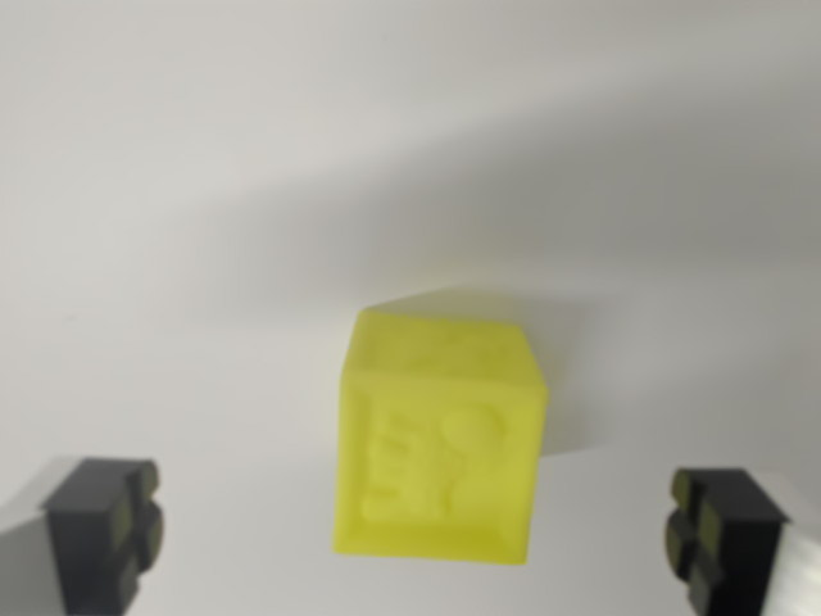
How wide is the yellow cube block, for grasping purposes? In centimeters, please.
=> 5.3 cm, roughly.
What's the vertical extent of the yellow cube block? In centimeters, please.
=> It's 5.4 cm tall.
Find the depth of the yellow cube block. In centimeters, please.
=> It's 16.9 cm away.
